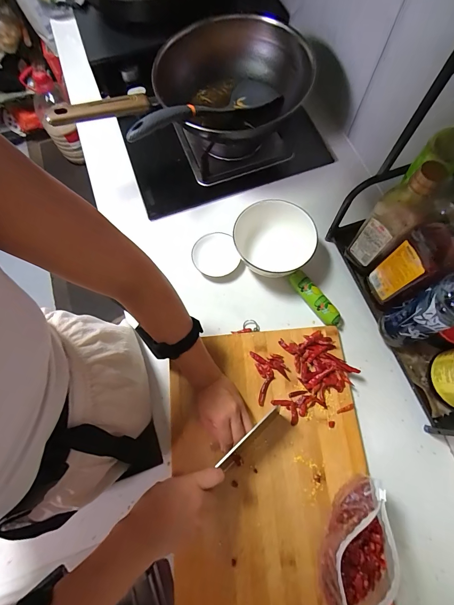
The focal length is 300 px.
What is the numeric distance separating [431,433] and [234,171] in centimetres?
63.5

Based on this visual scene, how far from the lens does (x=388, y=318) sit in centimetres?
49.8

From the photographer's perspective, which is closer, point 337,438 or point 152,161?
point 337,438

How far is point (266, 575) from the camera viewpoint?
0.426 m

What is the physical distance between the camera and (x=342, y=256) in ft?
1.961

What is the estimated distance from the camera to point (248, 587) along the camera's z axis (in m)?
0.421

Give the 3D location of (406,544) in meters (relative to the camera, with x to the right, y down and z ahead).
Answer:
(0.272, 0.367, 0.451)

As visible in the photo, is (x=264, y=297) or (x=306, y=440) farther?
(x=264, y=297)

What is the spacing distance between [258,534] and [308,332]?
12.65 inches

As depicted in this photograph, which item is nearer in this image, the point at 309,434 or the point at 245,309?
the point at 309,434

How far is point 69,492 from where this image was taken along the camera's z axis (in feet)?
1.181

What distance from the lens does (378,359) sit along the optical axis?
1.750 ft

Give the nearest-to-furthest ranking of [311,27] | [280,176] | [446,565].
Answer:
[446,565], [280,176], [311,27]

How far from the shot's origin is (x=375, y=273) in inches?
20.38

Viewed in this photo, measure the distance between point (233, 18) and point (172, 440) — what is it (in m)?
0.847

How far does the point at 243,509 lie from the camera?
45.2 cm

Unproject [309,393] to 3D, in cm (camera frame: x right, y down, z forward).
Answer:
(13.9, 15.4, 50.2)

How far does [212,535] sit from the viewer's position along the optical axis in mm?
440

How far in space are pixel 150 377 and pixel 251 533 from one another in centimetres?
28.6

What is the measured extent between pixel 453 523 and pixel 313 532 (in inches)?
8.47

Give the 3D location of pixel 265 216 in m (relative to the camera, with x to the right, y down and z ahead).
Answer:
(0.075, -0.167, 0.577)

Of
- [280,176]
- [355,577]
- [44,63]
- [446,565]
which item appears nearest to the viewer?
[355,577]

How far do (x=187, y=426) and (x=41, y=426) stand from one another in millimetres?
253
